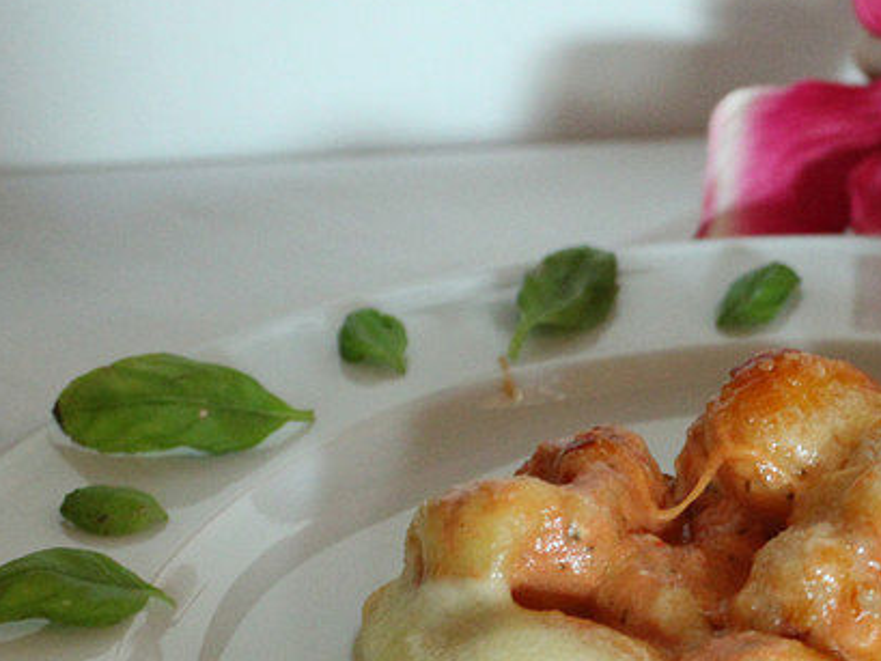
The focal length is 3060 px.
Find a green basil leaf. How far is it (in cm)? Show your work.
Location: (169, 408)
Endpoints: (54, 405), (311, 414)
Apparent size = √((311 − 54)² + (414 − 405)²) = 257 px
True size ≈ 3.8 cm
Depth = focal length × true size ÷ apparent size = 3060 × 3.8 ÷ 257 = 45.2 cm
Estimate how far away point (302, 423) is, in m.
0.467
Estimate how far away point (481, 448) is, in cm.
47.7
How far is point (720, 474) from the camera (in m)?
0.434
